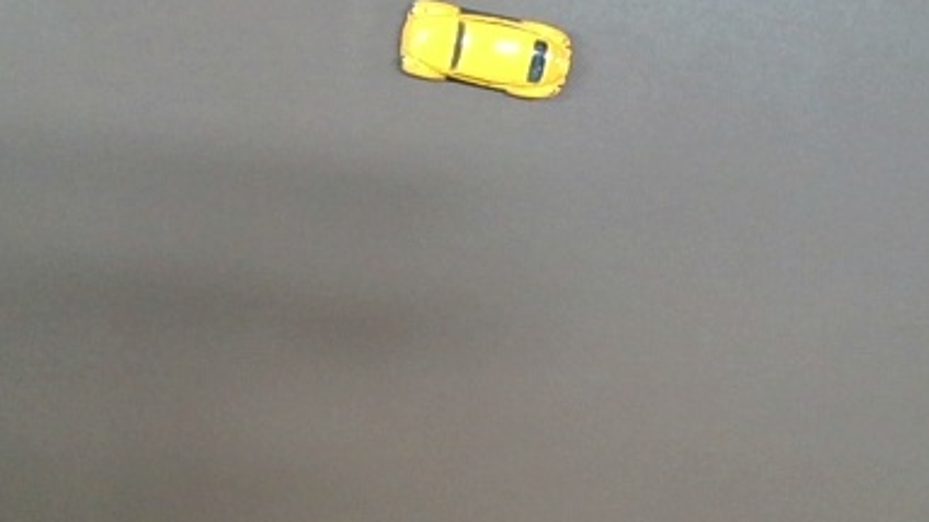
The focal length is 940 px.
The true width of the yellow beetle car is 40 millimetres.
The estimate for the length of the yellow beetle car is 104 millimetres.
Measured from the camera, the yellow beetle car is 557 millimetres away.
